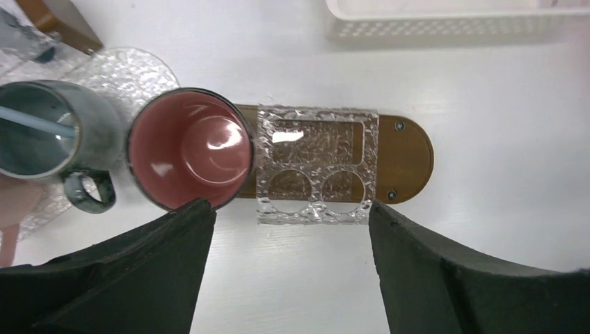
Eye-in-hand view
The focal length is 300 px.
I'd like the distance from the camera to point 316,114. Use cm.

Approximately 24.8 centimeters.

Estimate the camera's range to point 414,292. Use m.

Somewhere near 0.088 meters.

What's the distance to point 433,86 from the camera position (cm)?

Roughly 36.6 centimeters from the viewpoint.

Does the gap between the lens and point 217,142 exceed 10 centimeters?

Yes.

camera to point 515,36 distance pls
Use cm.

Its depth is about 36.5 centimeters.

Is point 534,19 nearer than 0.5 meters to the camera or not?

Yes.

